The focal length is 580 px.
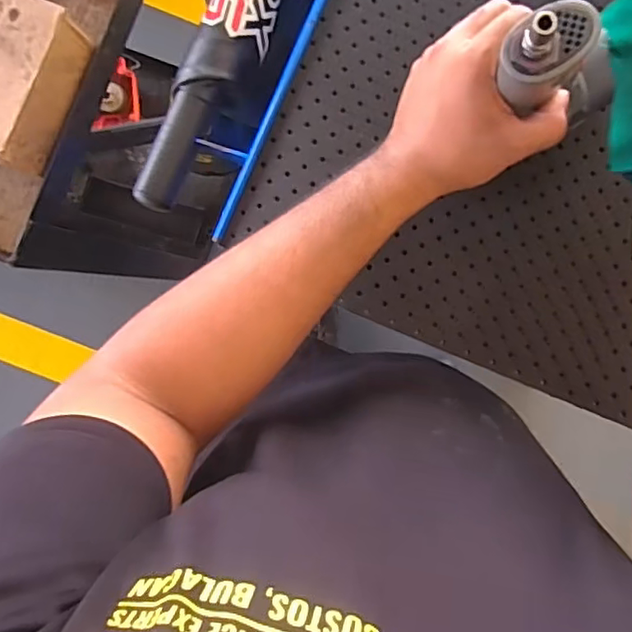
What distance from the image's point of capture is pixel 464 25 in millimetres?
347

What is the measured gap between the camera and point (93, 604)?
0.670 ft

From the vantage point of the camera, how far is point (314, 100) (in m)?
0.46

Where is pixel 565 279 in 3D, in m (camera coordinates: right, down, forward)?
(0.210, -0.033, 0.465)

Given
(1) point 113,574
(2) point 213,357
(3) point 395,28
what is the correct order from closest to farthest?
(1) point 113,574 < (2) point 213,357 < (3) point 395,28

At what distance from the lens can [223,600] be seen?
201 millimetres

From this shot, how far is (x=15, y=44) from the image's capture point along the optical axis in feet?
1.78

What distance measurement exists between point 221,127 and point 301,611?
0.51m

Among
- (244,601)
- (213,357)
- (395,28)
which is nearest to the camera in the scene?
(244,601)

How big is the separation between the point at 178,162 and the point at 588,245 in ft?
1.18

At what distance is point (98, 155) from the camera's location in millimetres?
1368

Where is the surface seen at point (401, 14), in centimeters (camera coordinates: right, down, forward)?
(7.3, -25.4, 45.7)

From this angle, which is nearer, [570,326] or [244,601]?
[244,601]

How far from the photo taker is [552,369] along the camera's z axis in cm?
46.6

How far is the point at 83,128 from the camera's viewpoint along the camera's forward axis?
2.060 feet

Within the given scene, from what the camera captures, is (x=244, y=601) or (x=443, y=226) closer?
(x=244, y=601)

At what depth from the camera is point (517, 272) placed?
1.531ft

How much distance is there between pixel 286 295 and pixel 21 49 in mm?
399

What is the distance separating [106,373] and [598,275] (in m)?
0.38

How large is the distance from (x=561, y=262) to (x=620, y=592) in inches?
10.70

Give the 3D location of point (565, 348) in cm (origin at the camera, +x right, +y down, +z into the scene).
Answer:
(20.8, 2.5, 46.4)
